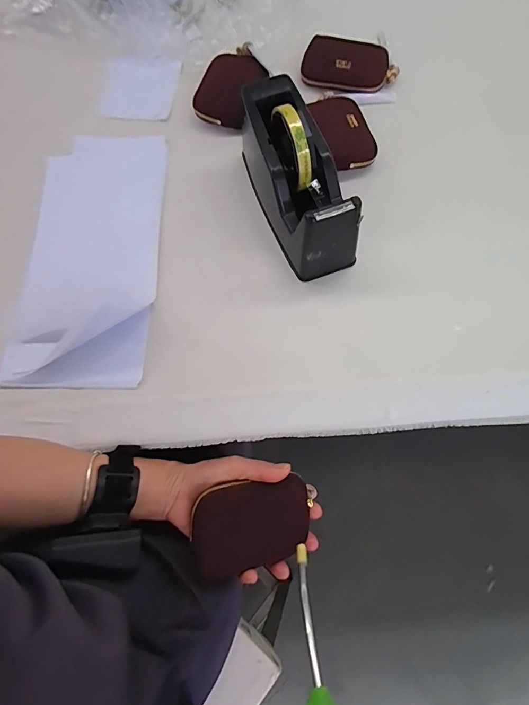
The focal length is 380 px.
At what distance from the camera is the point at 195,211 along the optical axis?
45.5 cm

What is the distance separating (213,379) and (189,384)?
0.025 meters

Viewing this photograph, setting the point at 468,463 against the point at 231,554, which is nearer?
the point at 231,554

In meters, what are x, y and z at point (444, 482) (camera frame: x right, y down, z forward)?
(0.514, 0.370, 1.055)

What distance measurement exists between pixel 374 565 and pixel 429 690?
0.929ft

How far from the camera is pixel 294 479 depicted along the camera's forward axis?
1.251 feet

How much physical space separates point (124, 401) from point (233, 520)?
156 mm

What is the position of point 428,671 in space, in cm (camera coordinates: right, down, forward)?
(40.9, 79.4, 94.0)

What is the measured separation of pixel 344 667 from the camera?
990 millimetres

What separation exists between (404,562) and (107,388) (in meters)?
1.023

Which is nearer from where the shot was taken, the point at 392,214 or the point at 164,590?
the point at 164,590

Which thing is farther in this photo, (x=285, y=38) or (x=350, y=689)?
(x=350, y=689)

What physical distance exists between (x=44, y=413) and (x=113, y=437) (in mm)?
76

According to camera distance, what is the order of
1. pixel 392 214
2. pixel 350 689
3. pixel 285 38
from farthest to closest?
1. pixel 350 689
2. pixel 285 38
3. pixel 392 214

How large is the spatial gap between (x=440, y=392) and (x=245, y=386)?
0.195m

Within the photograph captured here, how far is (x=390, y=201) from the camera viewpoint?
44.8 cm

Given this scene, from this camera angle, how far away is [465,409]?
1.175ft

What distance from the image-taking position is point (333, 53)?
0.491 meters

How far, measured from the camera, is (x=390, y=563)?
1.061 meters

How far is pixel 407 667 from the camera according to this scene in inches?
37.55

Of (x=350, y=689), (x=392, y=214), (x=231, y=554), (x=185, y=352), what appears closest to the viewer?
(x=231, y=554)

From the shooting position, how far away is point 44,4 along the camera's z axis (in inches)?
22.45

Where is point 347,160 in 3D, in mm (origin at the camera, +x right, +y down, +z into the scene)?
(99, -228, 432)
